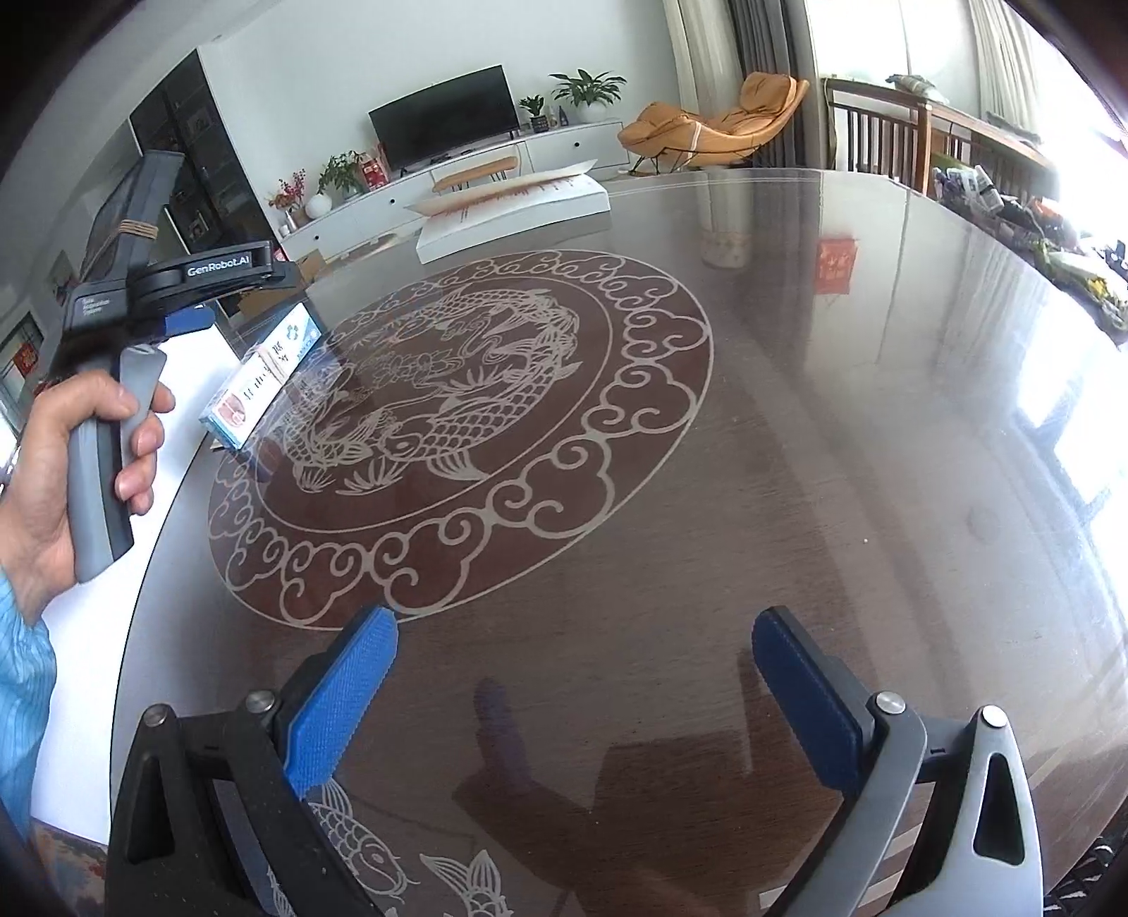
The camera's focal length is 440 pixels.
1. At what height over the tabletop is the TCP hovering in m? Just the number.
0.020
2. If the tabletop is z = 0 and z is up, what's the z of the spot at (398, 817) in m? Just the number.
0.000
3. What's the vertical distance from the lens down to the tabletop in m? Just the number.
0.143
